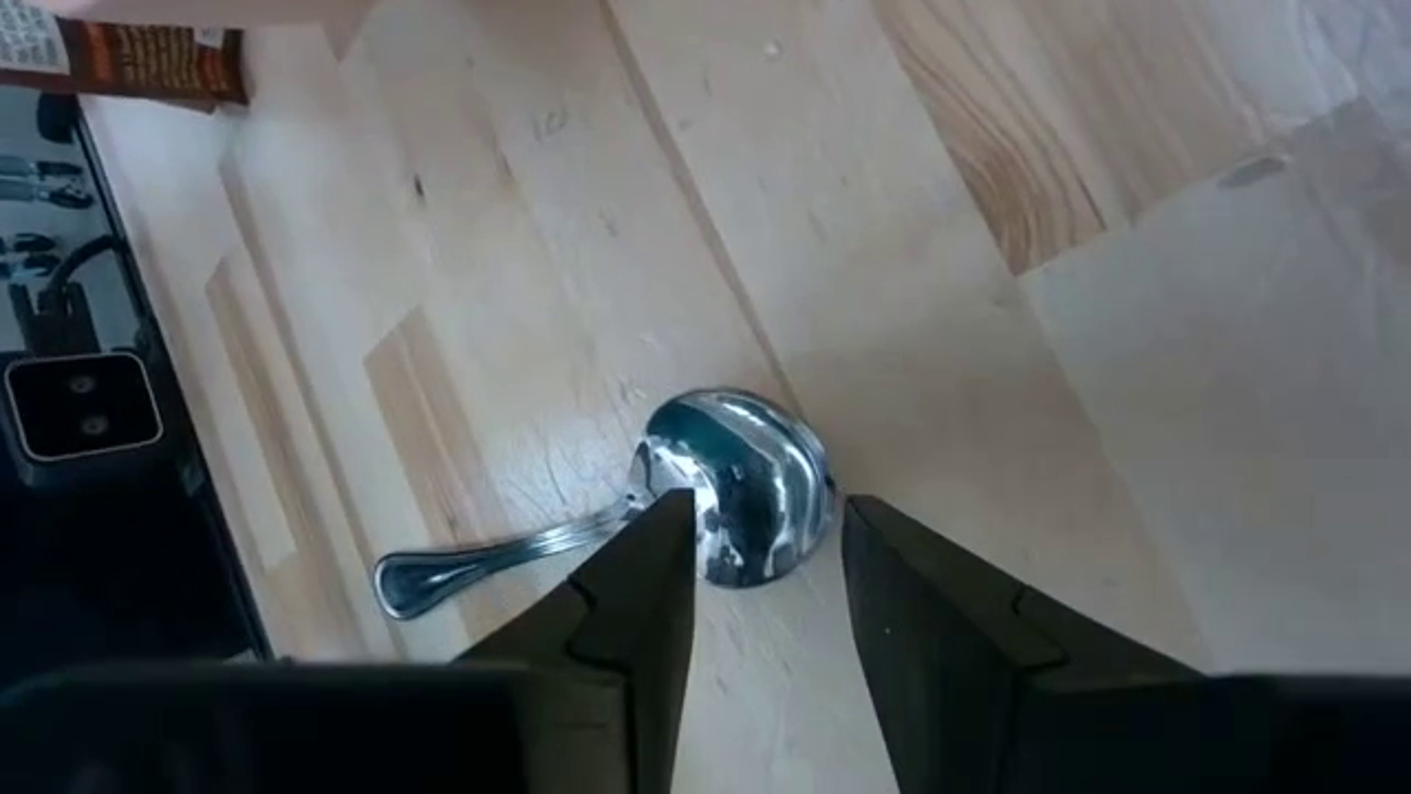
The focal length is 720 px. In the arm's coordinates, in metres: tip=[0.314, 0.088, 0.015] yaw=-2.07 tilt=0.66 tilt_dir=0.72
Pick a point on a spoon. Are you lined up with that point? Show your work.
Spoon: pixel (739, 490)
Going straight down, the gripper lands at: (851, 483)
Gap right in the image ~ -0.015 m
Gap up in the image ~ -0.001 m
Image right, in the arm's axes = (cos(yaw), sin(yaw)) = (cos(-2.07), sin(-2.07)) = (-0.479, -0.878)
Image up, in the arm's axes = (-sin(yaw), cos(yaw)) = (0.878, -0.479)
Move = gap right * image right + gap up * image up = -0.015 * (-0.479, -0.878) + (-0.001) * (0.878, -0.479) = (0.006, 0.014) m
Target = tip + move = (0.314, 0.088) + (0.006, 0.014) = (0.320, 0.102) m
Length of the move = sqrt(0.006**2 + 0.014**2) = 0.015 m
Lined up (within 0.02 m)? 0.015 < 0.02, so yes
